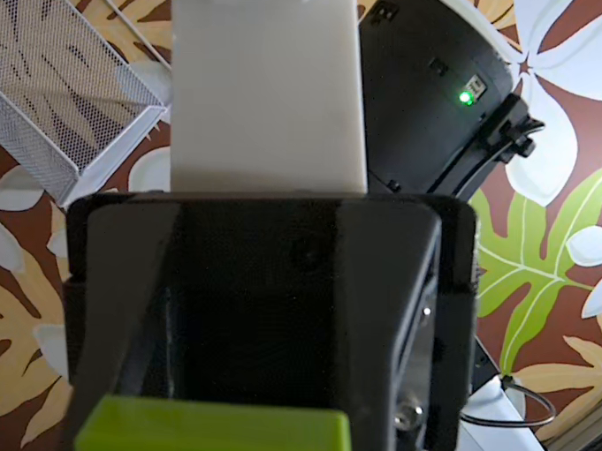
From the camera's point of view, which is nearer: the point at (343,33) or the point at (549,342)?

point at (343,33)

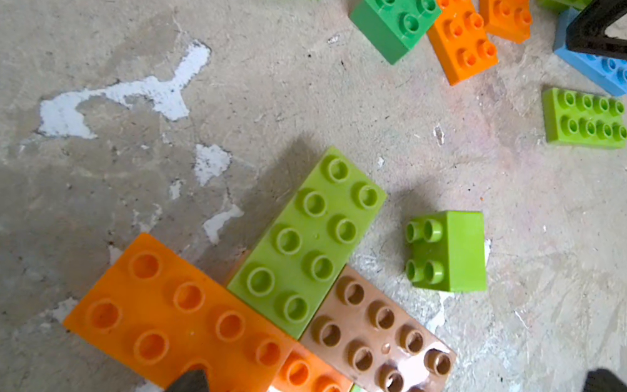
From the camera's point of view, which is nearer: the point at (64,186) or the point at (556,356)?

point at (64,186)

